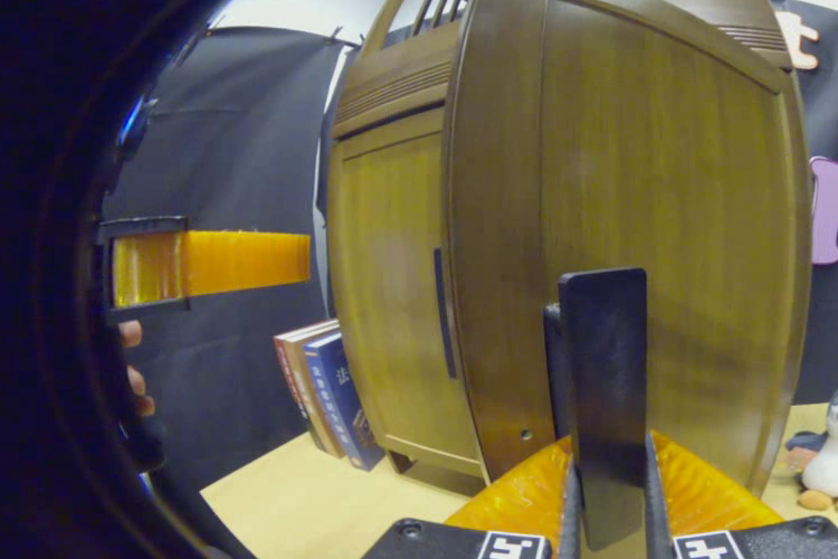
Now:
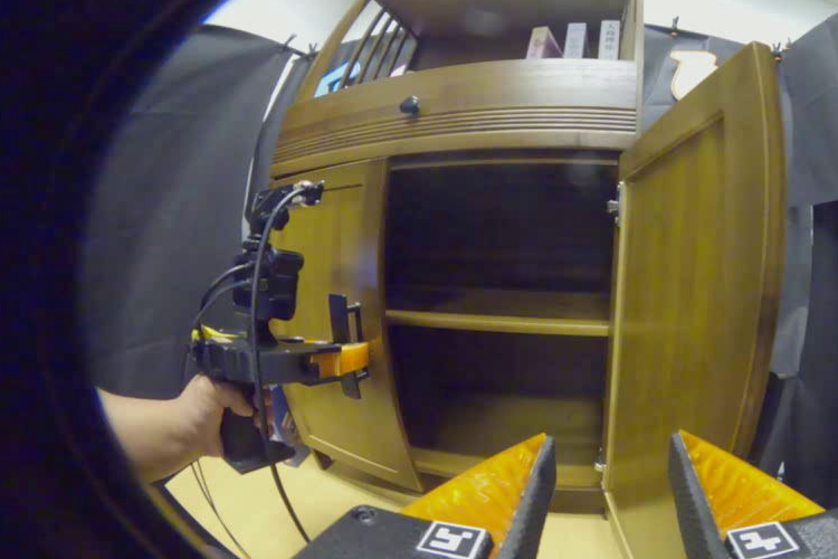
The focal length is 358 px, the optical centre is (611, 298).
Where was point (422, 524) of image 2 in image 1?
on the gripper
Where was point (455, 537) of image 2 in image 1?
on the gripper
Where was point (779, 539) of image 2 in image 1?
on the gripper
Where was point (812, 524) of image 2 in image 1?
on the gripper
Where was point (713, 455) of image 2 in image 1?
on the gripper
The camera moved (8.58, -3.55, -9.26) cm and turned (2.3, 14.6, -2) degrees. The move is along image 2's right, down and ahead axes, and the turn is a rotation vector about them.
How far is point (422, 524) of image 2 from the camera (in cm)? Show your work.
Same point in image 1: it moves with the camera, so can't triangulate
Estimated depth ≈ 6.2 cm
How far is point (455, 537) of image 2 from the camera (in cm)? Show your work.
Same point in image 1: it moves with the camera, so can't triangulate
Estimated depth ≈ 5.9 cm
